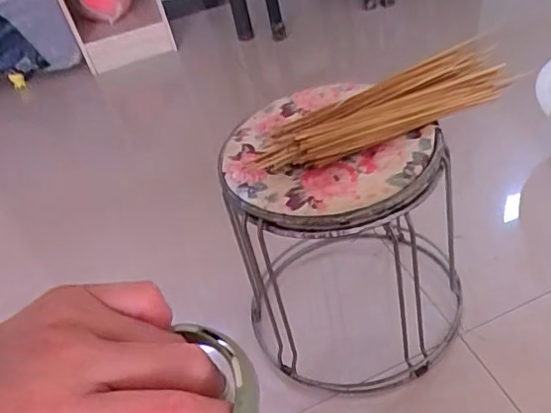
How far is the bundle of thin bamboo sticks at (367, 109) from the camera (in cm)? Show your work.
Endpoints: (254, 162), (501, 64)
Physical span ≈ 35.7 cm
Apparent span = √((501 - 254)² + (162 - 64)²) = 266 px
Focal length ≈ 550 px
Distance = focal length · physical span / apparent span = 550 · 35.7 / 266 = 73.8 cm
